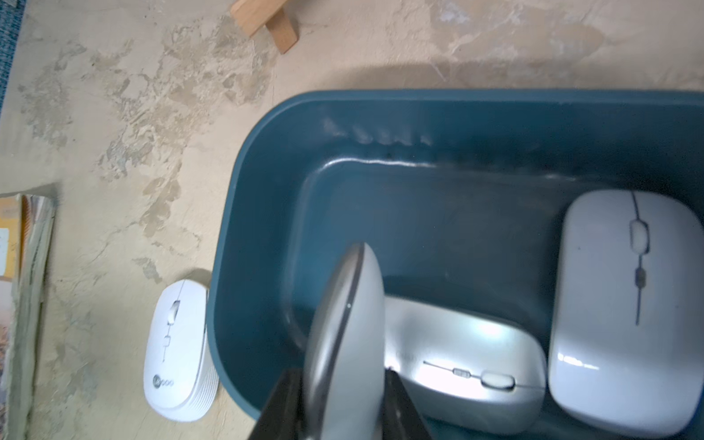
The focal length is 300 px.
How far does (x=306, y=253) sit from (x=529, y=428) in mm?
164

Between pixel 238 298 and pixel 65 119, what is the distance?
0.348 metres

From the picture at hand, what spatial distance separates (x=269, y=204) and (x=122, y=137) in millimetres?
224

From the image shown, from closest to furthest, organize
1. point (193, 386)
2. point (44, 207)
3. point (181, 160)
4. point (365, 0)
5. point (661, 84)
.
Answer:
point (661, 84), point (193, 386), point (365, 0), point (181, 160), point (44, 207)

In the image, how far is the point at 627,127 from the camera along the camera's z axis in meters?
0.132

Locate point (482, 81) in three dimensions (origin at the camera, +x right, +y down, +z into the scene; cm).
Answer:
(8.6, -8.6, 20.3)

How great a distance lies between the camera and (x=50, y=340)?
30.2 cm

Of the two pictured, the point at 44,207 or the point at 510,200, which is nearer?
the point at 510,200

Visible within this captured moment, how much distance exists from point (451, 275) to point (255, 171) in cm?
13.7

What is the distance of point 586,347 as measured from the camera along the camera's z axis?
0.489ft

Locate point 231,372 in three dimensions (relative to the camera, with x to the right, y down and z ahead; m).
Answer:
(-0.067, 0.078, 0.162)

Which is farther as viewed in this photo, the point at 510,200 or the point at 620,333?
the point at 510,200

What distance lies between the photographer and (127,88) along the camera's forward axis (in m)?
0.311

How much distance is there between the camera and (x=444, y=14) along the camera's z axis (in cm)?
21.5

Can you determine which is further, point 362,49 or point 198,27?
point 198,27

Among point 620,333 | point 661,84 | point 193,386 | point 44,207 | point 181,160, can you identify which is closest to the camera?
point 620,333

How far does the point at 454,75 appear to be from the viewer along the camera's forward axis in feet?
0.685

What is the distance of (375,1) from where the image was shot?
234 mm

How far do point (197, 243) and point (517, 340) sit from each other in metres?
0.248

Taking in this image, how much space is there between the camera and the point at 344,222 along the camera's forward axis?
0.715ft

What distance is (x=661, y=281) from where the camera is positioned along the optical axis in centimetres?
14.4

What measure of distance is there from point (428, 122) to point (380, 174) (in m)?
0.060

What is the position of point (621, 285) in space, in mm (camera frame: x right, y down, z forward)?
(127, 29, 147)
